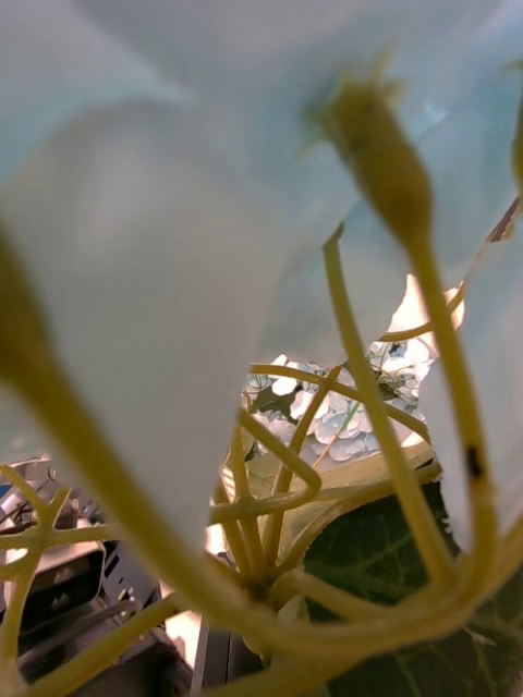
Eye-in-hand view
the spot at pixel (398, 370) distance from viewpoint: 0.504 metres.
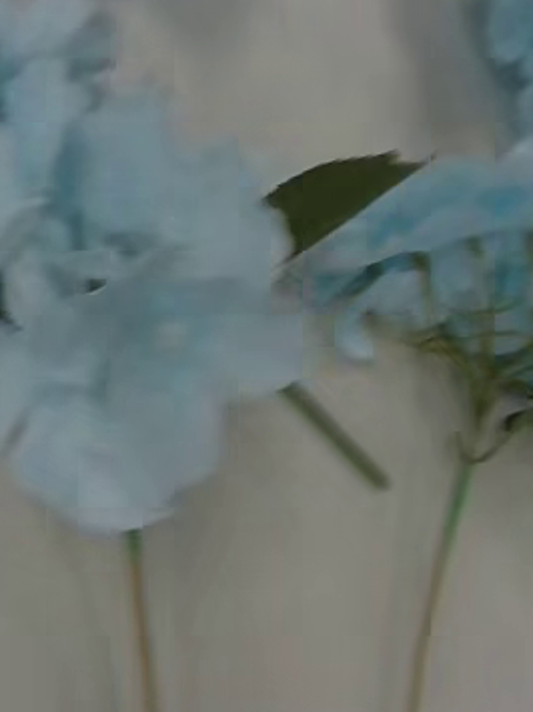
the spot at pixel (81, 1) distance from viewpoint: 0.214 metres.
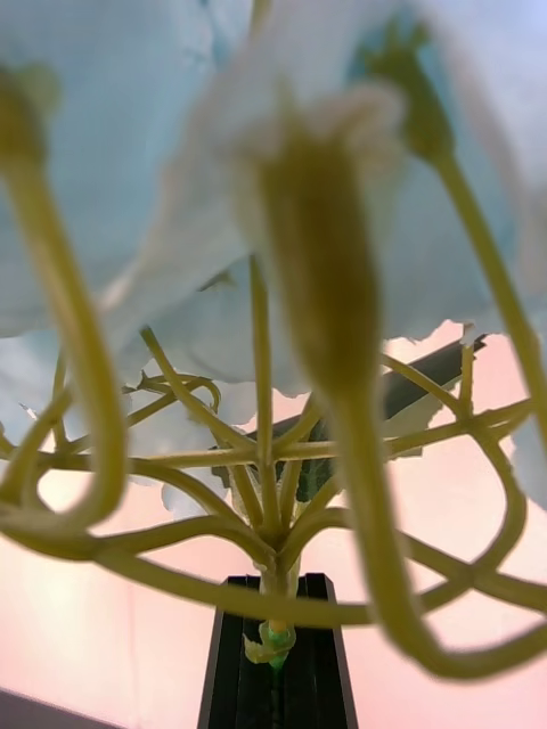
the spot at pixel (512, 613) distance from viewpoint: 0.295 metres.
